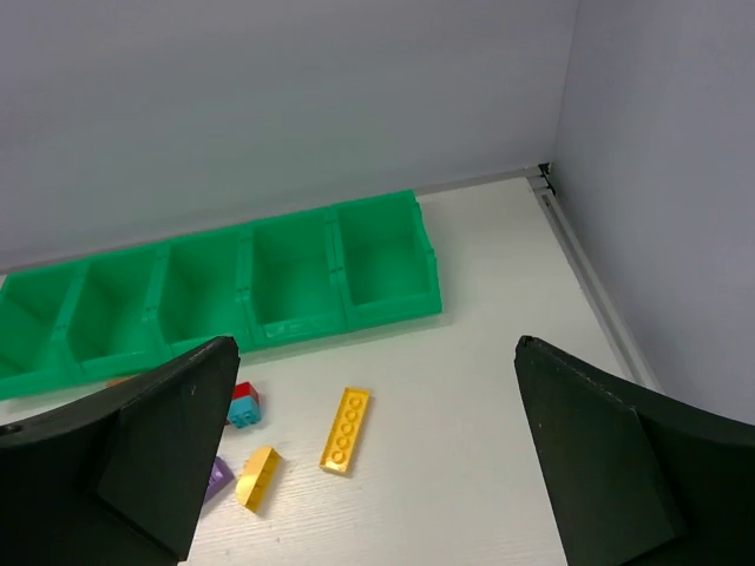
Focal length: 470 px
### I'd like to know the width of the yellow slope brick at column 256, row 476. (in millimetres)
33 mm

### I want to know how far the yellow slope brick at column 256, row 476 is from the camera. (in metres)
0.480 m

